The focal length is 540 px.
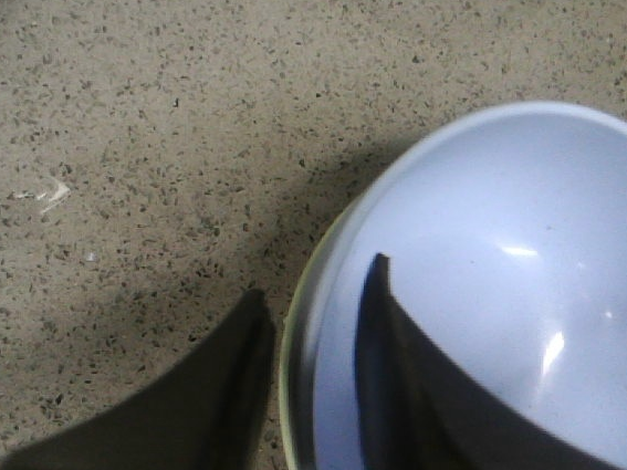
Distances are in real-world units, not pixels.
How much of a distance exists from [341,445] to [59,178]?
13.3 centimetres

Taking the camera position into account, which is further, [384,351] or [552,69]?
[552,69]

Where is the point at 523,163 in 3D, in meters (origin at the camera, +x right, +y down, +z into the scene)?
(0.060, -0.021, 0.154)

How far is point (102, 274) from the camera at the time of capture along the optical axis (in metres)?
0.19

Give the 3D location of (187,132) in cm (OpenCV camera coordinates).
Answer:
(-4.7, -3.9, 20.4)

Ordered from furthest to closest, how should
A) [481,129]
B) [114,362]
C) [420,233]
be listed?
1. [114,362]
2. [420,233]
3. [481,129]

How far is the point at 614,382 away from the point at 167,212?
0.516ft

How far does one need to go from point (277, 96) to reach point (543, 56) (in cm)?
11.5

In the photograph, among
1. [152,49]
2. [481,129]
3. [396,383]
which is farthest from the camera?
[152,49]

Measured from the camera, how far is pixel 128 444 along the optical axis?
6.6 cm

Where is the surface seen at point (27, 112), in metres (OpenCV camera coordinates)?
(-0.104, -0.045, 0.199)

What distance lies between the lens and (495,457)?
0.213 feet

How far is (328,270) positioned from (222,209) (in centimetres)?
9.4

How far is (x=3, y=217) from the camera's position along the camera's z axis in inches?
7.49

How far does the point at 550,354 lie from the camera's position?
17.6cm

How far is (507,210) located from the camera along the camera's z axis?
0.17 m

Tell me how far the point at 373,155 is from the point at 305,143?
0.088 ft

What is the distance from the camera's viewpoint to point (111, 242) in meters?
0.19

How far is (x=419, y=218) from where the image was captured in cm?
15.8

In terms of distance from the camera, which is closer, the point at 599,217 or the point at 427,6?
the point at 599,217

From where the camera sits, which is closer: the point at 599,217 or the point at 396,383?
the point at 396,383

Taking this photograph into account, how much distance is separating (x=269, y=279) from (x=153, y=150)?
6.4 cm

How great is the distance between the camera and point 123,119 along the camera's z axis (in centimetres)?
20.2
